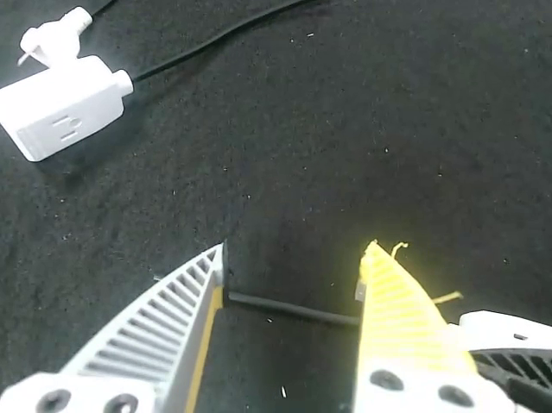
Query: What is the distance between the camera and the spot at x=277, y=147?
1) 42 centimeters
2) 21 centimeters
Result: 2)
Query: I wonder if the spot at x=418, y=295 is further away from the camera than the spot at x=157, y=270.
1) No
2) Yes
Result: 1)
Query: Camera distance of the spot at x=200, y=231?
1) 19 centimeters
2) 41 centimeters
Result: 1)
Query: How far away does the spot at x=398, y=228 sit from the point where this was shot?
1) 20 centimeters
2) 34 centimeters
3) 98 centimeters
4) 58 centimeters
Result: 1)
Query: How far away does the spot at x=265, y=165 sit from the point where this was shot?
1) 32 centimeters
2) 13 centimeters
3) 20 centimeters
Result: 3)
Query: Let me know whether the spot at x=128, y=263 is farther from the camera than 30 centimeters.
1) No
2) Yes
Result: 1)
